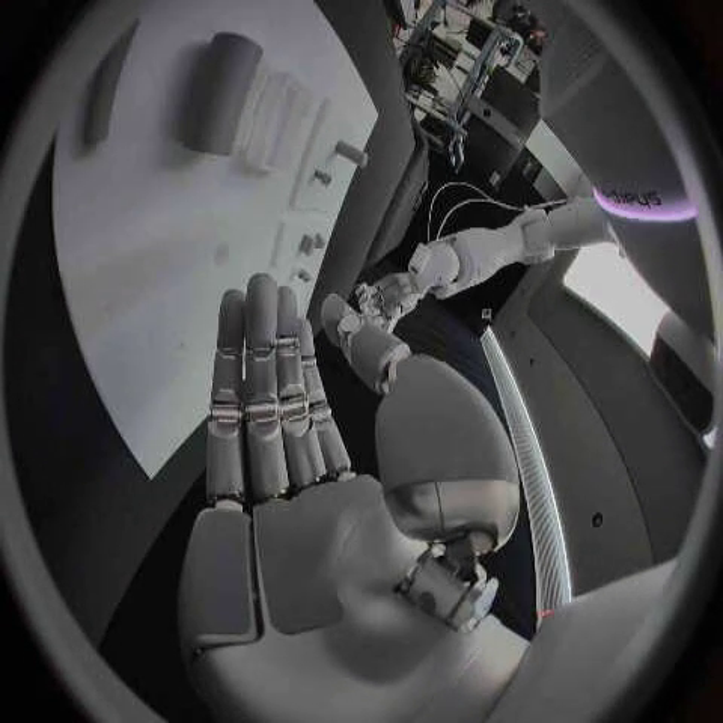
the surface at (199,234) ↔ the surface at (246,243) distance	6.1 centimeters.
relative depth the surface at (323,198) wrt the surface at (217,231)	12.6 centimeters.
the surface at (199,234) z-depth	12.3 centimeters.
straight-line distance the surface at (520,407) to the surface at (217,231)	237.0 centimeters.
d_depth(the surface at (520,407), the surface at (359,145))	137.1 centimeters.
